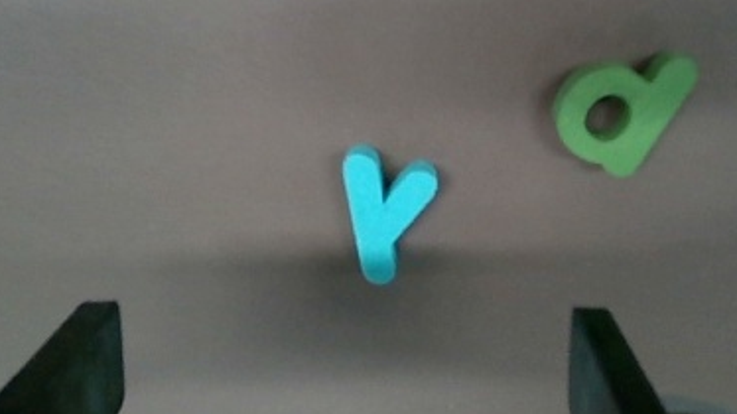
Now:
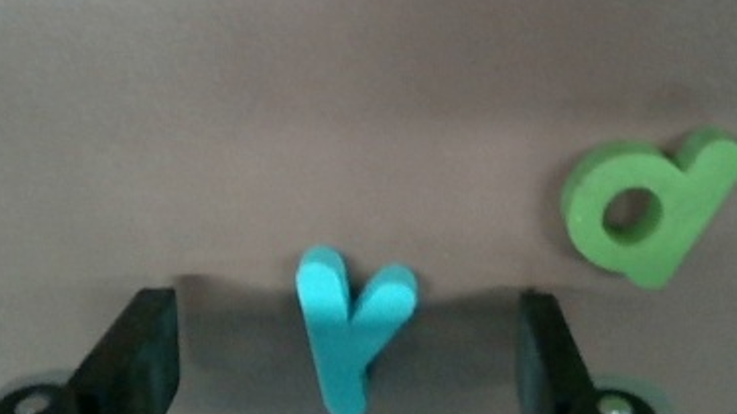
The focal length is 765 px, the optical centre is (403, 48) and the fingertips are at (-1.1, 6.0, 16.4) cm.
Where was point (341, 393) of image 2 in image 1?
[375, 259]
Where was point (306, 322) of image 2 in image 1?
[348, 199]
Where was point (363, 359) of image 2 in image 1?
[394, 234]
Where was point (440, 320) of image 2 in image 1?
[455, 205]
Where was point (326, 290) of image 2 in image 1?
[365, 175]
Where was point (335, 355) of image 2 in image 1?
[371, 227]
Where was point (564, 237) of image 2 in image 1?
[555, 136]
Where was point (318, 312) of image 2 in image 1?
[358, 191]
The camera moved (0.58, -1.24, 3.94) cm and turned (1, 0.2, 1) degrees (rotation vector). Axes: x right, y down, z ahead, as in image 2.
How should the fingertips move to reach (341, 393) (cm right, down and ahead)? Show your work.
Match in image 1: (375, 259)
Lens distortion: small
With the camera's turn undone = (375, 259) rotated by (-1, -0.2, -1) degrees = (376, 274)
Shift in y = 274 - 393 = -119 px
Pixels from centre = 274 - 48 = 226 px
Depth = (focal length × move down - pixels from centre × move ahead) / shift = (765 × (-1.24) - 226 × 3.94) / (-119) = (-948.6 - 890.44) / (-119) = -1839.04 / (-119) = 15.5 cm
Right of the camera = (x - centre x) × depth / focal length = (341 - 403) × 15.5 / 765 = -1.3 cm
Down from the camera = (y - centre y) × depth / focal length = (393 - 48) × 15.5 / 765 = 7.0 cm
Offset = (right, down, depth) - fingertips = (-1.3, 7.0, 15.5) - (-1.1, 6.0, 16.4) = (-0.2, 1.0, -0.9) cm
Between the fingers? yes
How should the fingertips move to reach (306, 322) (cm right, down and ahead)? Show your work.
Match in image 1: (348, 199)
Lens distortion: small
With the camera's turn undone = (348, 199) rotated by (-1, -0.2, -1) degrees = (348, 214)
Shift in y = 214 - 322 = -108 px
Pixels from centre = 214 - 48 = 166 px
Depth = (focal length × move down - pixels from centre × move ahead) / shift = (765 × (-1.24) - 166 × 3.94) / (-108) = (-948.6 - 654.04) / (-108) = -1602.64 / (-108) = 14.8 cm
Right of the camera = (x - centre x) × depth / focal length = (306 - 403) × 14.8 / 765 = -1.9 cm
Down from the camera = (y - centre y) × depth / focal length = (322 - 48) × 14.8 / 765 = 5.3 cm
Offset = (right, down, depth) - fingertips = (-1.9, 5.3, 14.8) - (-1.1, 6.0, 16.4) = (-0.8, -0.7, -1.6) cm
Between the fingers? yes
